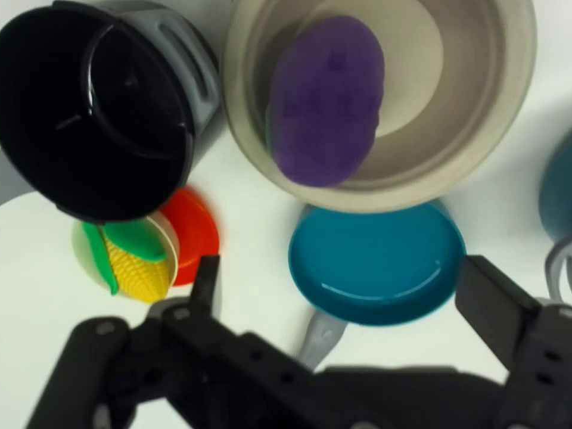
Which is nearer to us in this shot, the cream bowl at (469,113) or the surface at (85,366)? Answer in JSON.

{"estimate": "surface at (85,366)"}

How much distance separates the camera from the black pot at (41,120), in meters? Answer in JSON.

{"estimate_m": 0.25}

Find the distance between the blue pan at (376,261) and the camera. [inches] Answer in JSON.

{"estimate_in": 13}

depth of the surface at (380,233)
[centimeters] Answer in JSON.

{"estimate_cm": 31}

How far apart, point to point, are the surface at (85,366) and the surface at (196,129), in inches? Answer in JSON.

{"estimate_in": 5}

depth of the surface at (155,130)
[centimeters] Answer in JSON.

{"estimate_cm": 29}

